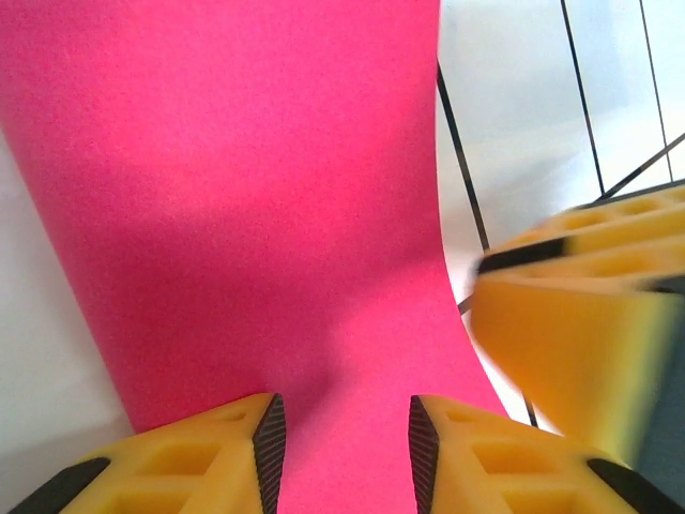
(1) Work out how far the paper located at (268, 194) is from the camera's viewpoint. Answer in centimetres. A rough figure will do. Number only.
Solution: 9
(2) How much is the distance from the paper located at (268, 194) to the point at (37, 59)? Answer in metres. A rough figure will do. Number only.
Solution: 0.04
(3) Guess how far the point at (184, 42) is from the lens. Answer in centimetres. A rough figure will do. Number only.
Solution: 8
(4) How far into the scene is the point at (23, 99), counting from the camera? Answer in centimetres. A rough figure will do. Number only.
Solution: 7
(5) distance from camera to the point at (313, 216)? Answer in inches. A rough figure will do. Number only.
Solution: 4
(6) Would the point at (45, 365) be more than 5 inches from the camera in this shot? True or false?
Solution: false
